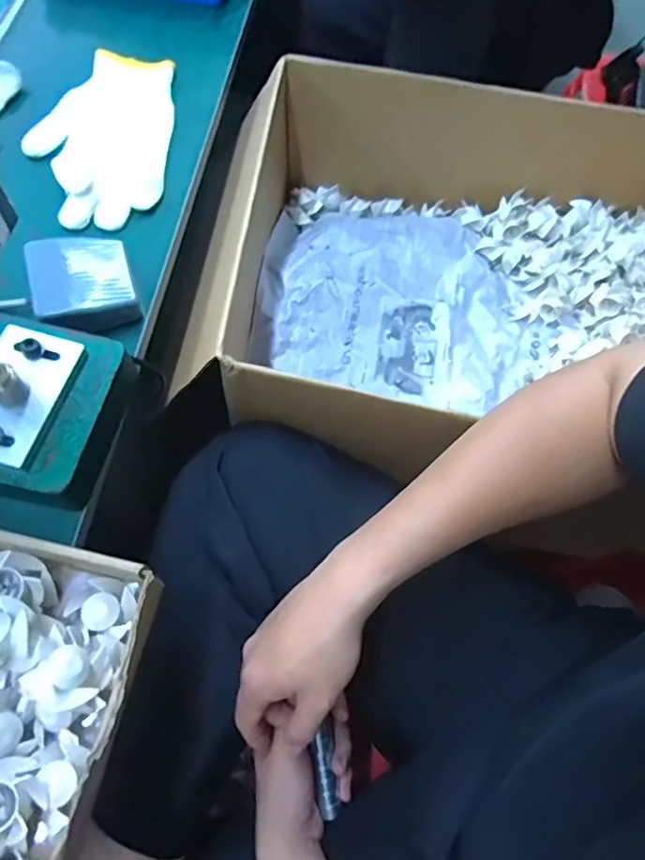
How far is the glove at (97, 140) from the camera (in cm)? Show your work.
Edges: (101, 49), (101, 231)
Real span ≈ 18.2 cm
Span in the image = 231 − 49 = 182 px
Focal length ≈ 550 px
Depth = focal length × real span ÷ span in the image = 550 × 18.2 ÷ 182 = 55.0 cm
